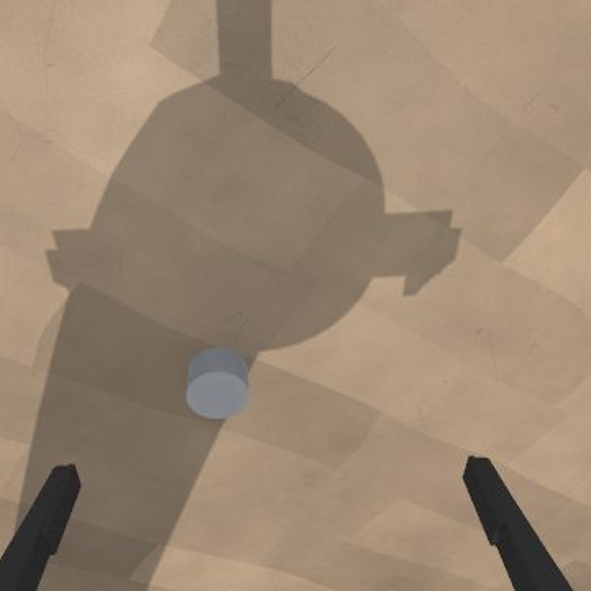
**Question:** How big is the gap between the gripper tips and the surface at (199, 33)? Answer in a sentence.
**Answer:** From the end effector fingertips to the surface at (199, 33) it is 0.123 meters.

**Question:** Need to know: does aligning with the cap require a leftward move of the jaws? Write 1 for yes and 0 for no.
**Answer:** 1

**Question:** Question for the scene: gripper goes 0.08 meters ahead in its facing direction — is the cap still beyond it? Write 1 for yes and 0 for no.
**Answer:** 0

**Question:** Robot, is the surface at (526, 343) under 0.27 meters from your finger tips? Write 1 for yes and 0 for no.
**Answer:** 1

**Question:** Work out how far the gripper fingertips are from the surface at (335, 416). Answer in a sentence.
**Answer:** The surface at (335, 416) lies roughly 0.096 meters from the fingertips.

